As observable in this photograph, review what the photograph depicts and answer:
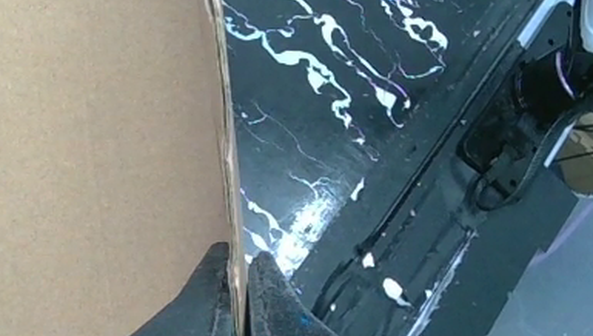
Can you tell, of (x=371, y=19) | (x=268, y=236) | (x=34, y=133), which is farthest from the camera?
(x=371, y=19)

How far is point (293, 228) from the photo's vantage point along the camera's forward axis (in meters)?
0.503

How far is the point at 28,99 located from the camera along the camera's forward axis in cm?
19.6

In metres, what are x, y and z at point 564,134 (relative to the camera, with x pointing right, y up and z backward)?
(0.237, 0.029, -0.607)

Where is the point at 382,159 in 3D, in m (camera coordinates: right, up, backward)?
(0.069, 0.007, -0.545)

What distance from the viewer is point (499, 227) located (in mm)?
566

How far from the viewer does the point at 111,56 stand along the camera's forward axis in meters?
0.198

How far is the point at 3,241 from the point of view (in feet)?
0.616

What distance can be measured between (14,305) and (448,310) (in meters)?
0.406

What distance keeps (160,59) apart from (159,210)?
47mm

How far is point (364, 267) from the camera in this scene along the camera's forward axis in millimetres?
518

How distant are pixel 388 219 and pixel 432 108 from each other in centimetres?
10.7

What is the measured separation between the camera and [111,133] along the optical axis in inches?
7.54

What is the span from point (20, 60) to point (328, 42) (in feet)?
1.234

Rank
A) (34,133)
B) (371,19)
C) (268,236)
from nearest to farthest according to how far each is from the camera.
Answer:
(34,133), (268,236), (371,19)

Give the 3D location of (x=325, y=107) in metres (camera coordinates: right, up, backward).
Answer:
(0.022, 0.048, -0.537)

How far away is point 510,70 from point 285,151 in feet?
0.767

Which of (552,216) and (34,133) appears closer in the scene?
(34,133)

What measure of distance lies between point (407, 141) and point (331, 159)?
0.235 ft

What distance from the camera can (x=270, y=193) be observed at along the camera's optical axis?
50.3cm

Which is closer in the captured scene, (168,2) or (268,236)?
(168,2)

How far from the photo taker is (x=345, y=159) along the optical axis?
0.532m

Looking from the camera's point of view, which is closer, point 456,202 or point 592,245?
point 456,202
